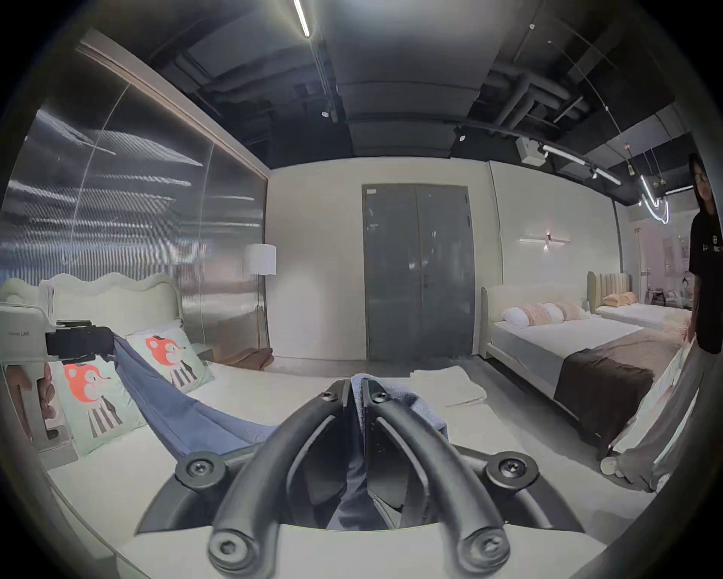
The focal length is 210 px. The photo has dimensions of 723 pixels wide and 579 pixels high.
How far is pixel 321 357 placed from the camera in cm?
275.0

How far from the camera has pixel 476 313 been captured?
2558 millimetres

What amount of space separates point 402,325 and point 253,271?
185.0 cm

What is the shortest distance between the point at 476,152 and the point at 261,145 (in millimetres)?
3348

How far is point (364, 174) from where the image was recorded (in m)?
2.59

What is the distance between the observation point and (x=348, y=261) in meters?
2.66

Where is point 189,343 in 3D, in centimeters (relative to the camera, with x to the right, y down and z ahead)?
(-102.2, 31.4, 97.6)

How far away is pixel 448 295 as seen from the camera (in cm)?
258.3

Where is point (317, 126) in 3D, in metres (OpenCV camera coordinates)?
(-0.677, -2.500, 2.606)

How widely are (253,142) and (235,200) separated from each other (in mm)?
1617

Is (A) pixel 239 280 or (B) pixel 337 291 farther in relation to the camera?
(B) pixel 337 291

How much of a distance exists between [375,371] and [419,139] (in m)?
2.85

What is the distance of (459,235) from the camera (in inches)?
99.67

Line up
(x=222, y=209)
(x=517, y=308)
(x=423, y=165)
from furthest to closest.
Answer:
(x=423, y=165), (x=517, y=308), (x=222, y=209)

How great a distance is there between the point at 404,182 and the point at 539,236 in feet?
7.07

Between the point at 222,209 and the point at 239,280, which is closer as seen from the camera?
the point at 222,209

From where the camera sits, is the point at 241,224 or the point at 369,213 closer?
the point at 241,224

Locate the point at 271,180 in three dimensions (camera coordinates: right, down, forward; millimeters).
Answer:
(-1329, -1616, 2708)

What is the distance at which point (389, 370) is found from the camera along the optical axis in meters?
2.37

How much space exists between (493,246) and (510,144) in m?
1.88

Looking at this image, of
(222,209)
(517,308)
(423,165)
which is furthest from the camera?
(423,165)

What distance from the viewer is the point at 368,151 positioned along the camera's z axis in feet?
8.07

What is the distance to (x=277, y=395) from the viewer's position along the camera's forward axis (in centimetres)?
91.1
